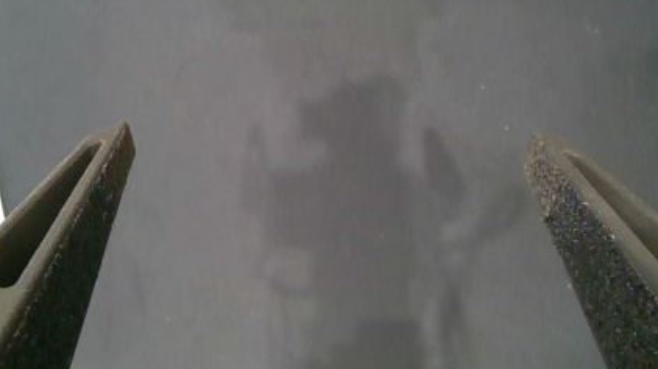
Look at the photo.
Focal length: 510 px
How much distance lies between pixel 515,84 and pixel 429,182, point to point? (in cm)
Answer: 7.6 cm
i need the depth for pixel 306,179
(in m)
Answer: 0.321 m
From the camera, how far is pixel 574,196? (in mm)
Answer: 107 mm
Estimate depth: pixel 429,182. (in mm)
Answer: 317 mm
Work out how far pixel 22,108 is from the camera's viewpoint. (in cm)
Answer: 31.9 cm
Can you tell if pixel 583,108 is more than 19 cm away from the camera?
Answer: Yes
